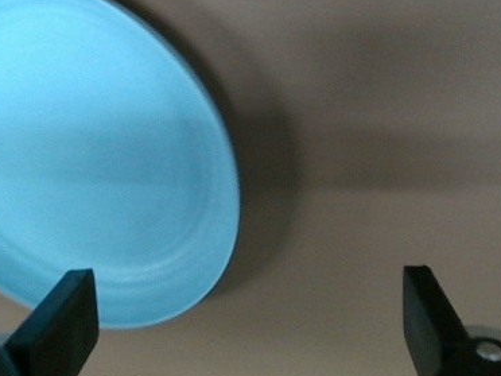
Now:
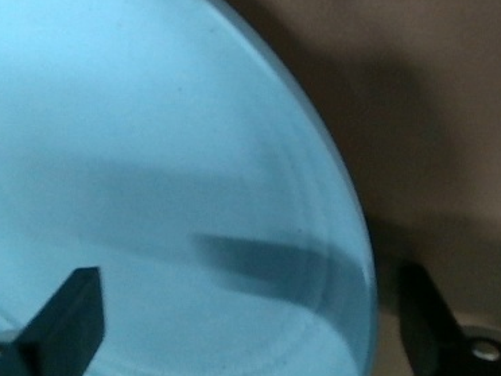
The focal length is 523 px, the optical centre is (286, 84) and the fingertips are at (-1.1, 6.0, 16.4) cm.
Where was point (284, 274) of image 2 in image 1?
[199, 178]
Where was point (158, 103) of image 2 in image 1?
[112, 85]
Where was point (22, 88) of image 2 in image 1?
[25, 87]
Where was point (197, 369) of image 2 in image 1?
[157, 260]
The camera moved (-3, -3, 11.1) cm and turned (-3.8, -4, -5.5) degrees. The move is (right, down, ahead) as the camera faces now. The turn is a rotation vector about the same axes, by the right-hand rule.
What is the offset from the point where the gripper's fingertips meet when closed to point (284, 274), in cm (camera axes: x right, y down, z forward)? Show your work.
Match in image 1: (199, 178)
Lens distortion: small
Corrected for the turn = (199, 178) rotated by (3.8, 4, 5.5) degrees = (230, 135)
Shift in y = 135 - 274 = -139 px
Pixels from centre = 135 - 84 = 51 px
Depth = (focal length * move down - pixels from centre * move ahead) / shift = (523 * (-3) - 51 * 11.1) / (-139) = (-1569 - 566.1) / (-139) = -2135.1 / (-139) = 15.4 cm
Right of the camera = (x - centre x) * depth / focal length = (284 - 286) * 15.4 / 523 = -0.1 cm
Down from the camera = (y - centre y) * depth / focal length = (274 - 84) * 15.4 / 523 = 5.6 cm
Offset = (right, down, depth) - fingertips = (-0.1, 5.6, 15.4) - (-1.1, 6.0, 16.4) = (1.0, -0.4, -1.0) cm
If I closed now, would that point be between the fingertips? yes
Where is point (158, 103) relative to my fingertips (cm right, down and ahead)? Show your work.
Match in image 1: (112, 85)
Lens distortion: small
Corrected for the turn = (112, 85) rotated by (3.8, 4, 5.5) degrees = (154, 36)
Shift in y = 36 - 103 = -67 px
Pixels from centre = 36 - 84 = -48 px
Depth = (focal length * move down - pixels from centre * move ahead) / shift = (523 * (-3) - (-48) * 11.1) / (-67) = (-1569 - (-532.8)) / (-67) = -1036.2 / (-67) = 15.5 cm
Right of the camera = (x - centre x) * depth / focal length = (158 - 286) * 15.5 / 523 = -3.8 cm
Down from the camera = (y - centre y) * depth / focal length = (103 - 84) * 15.5 / 523 = 0.6 cm
Offset = (right, down, depth) - fingertips = (-3.8, 0.6, 15.5) - (-1.1, 6.0, 16.4) = (-2.7, -5.4, -0.9) cm
If I closed now, would that point be between the fingertips? no
